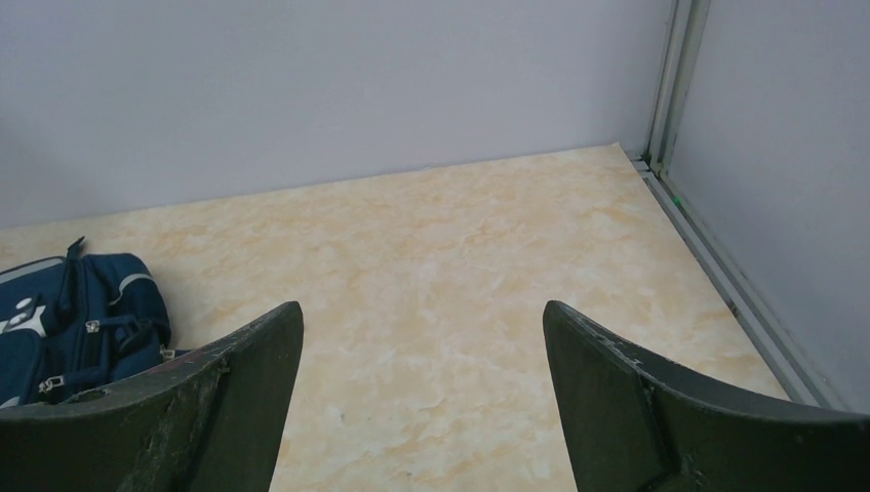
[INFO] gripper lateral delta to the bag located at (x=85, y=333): left by 32.4 cm
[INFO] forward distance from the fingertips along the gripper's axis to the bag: 12.5 cm
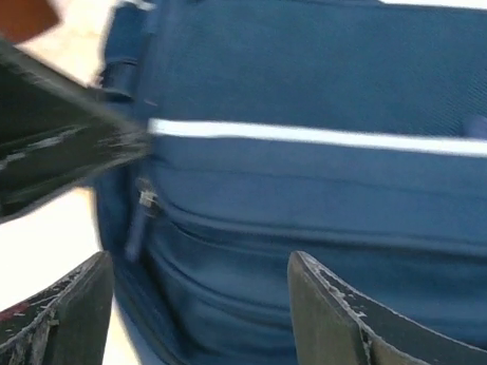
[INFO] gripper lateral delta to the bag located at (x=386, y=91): right by 9.6 cm
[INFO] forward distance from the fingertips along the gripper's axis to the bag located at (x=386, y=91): 11.8 cm
